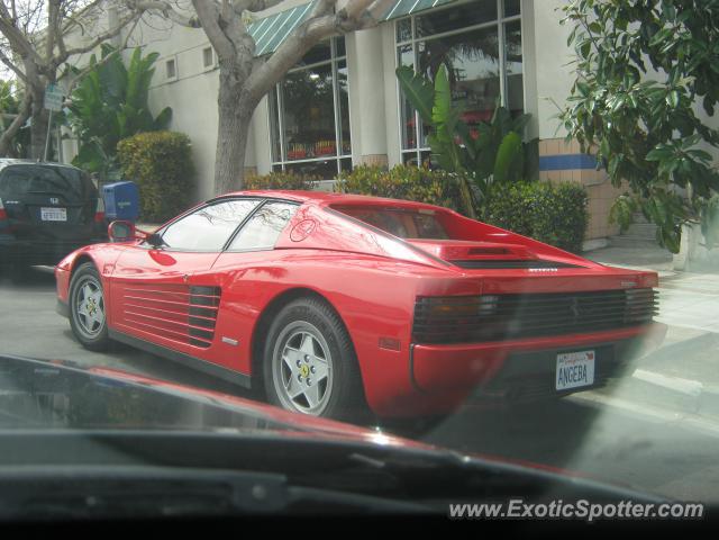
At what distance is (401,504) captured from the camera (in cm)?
176

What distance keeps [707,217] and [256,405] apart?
452 cm

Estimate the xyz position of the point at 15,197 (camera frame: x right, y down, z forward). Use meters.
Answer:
(-4.38, -0.92, 10.23)

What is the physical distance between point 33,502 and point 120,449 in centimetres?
27

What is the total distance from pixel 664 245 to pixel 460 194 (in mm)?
6215

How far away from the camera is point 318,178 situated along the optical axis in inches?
661

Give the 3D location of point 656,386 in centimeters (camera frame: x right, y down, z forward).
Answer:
(208, 81, 564)

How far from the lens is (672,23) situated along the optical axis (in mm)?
5715

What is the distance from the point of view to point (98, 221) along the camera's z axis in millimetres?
11102

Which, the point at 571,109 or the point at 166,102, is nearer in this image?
the point at 571,109

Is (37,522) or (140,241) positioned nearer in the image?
(37,522)

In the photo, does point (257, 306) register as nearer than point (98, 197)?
Yes

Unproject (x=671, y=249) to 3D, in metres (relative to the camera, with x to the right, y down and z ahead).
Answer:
(2.37, -0.16, 6.11)

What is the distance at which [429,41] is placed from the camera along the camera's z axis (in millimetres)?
14523

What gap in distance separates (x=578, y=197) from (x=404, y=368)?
26.2 ft

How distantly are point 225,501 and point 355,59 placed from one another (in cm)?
1532

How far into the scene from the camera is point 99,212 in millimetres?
11141

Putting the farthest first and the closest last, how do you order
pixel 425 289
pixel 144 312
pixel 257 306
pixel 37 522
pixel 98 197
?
pixel 98 197, pixel 144 312, pixel 257 306, pixel 425 289, pixel 37 522

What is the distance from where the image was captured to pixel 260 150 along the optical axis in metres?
19.0

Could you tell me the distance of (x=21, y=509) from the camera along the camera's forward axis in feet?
4.97

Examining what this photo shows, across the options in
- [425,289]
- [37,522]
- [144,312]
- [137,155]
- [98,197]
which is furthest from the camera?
[137,155]

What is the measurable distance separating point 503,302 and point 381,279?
64 cm

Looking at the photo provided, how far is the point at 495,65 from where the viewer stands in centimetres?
1341
